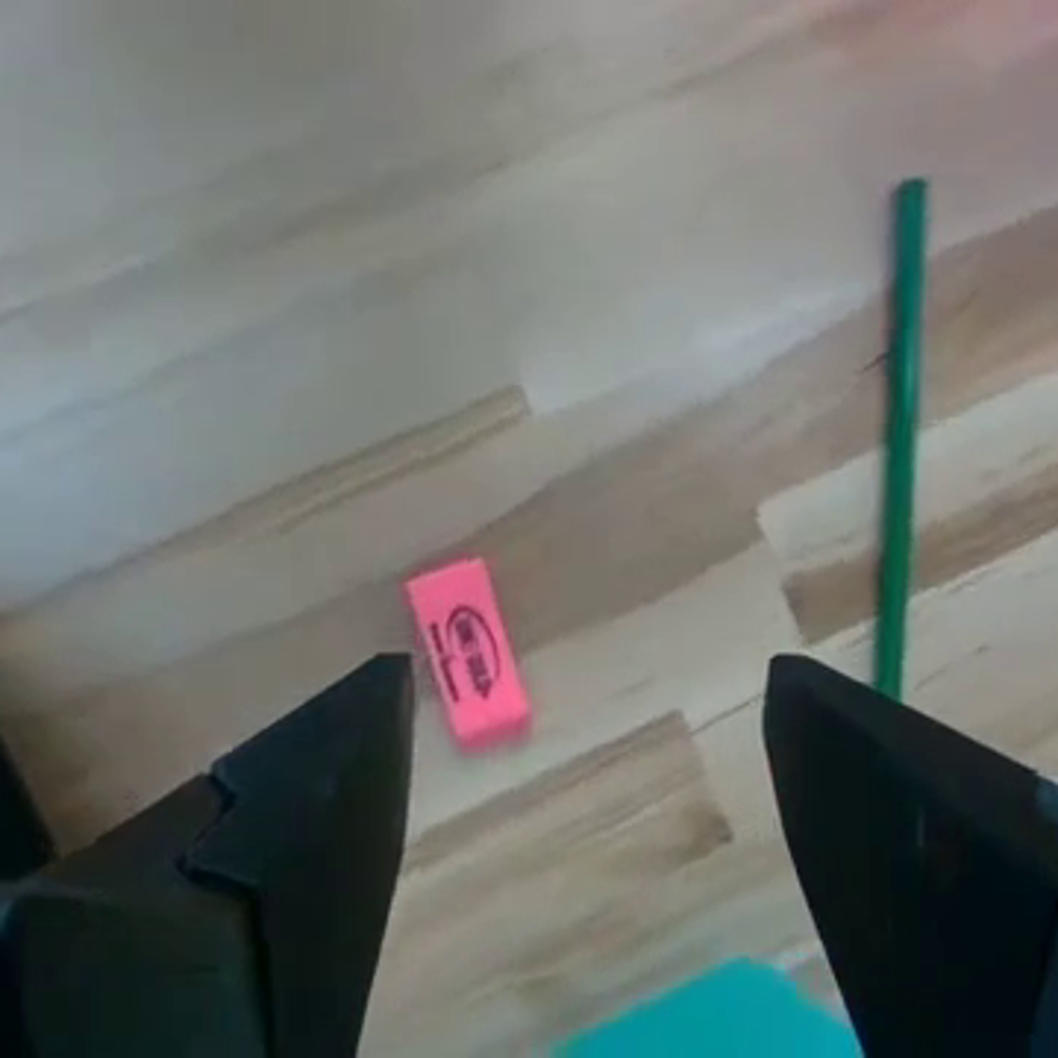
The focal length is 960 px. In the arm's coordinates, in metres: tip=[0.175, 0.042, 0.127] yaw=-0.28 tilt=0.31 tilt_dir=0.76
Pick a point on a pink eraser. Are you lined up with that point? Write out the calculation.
Pink eraser: at (451, 592)
Where the gripper would land: (474, 568)
Offset right in the picture ≈ -0.006 m
Offset up in the picture ≈ -0.006 m
Picture right, in the arm's axes = (cos(yaw), sin(yaw)) = (cos(-0.28), sin(-0.28)) = (0.961, -0.276)
Picture up, in the arm's axes = (-sin(yaw), cos(yaw)) = (0.276, 0.961)
Move = offset right · picture right + offset up · picture up = -0.006 · (0.961, -0.276) + (-0.006) · (0.276, 0.961) = (-0.007, -0.004) m
Goal = tip + move = (0.175, 0.042) + (-0.007, -0.004) = (0.168, 0.038) m
Length of the move = √((-0.007)² + (-0.004)²) = 0.008 m
Lined up (within 0.02 m)? 0.008 < 0.02, so yes
